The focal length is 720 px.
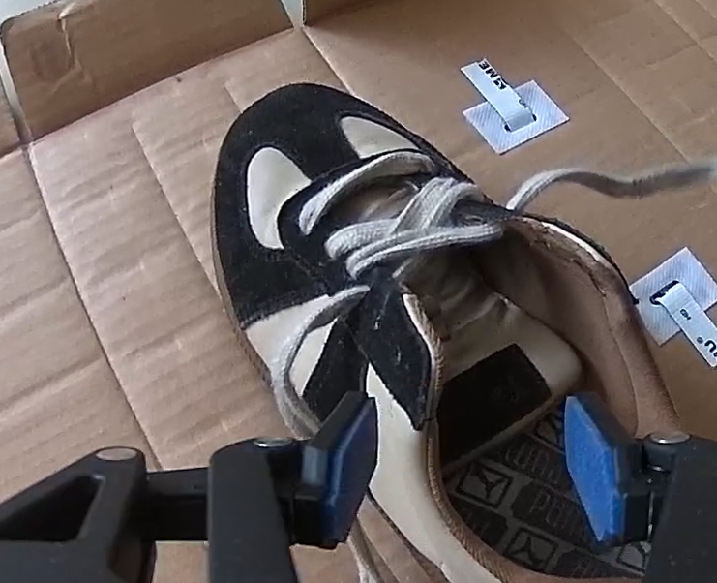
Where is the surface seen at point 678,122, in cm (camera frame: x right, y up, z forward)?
(16.5, 8.7, 34.0)

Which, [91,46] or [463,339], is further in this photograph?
[91,46]

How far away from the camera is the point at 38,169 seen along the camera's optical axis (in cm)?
31.1

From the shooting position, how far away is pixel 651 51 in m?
0.361

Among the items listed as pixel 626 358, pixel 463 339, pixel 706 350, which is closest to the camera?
pixel 626 358

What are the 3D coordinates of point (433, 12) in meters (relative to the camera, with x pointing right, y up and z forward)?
(0.037, 0.149, 0.364)

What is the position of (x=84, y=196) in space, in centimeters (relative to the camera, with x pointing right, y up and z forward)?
(-12.4, 4.0, 30.6)

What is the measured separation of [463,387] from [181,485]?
128 mm

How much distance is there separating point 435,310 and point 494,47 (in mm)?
187

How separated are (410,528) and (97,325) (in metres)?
0.157

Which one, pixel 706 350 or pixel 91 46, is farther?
pixel 91 46

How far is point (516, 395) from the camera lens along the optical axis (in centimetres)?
21.9

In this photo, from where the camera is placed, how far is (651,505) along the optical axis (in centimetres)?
10.2

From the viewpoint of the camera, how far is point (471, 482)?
22.4cm

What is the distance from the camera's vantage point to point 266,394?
0.271m

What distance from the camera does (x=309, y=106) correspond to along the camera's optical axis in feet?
0.897

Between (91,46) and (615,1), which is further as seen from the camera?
(615,1)

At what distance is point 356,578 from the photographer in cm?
24.2

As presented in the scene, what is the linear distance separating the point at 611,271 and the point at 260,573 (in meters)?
0.141

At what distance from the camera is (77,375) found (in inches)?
10.69

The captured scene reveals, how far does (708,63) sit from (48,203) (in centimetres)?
35.7

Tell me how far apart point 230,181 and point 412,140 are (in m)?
0.071

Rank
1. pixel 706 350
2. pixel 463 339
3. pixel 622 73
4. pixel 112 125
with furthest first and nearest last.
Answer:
pixel 622 73
pixel 112 125
pixel 706 350
pixel 463 339
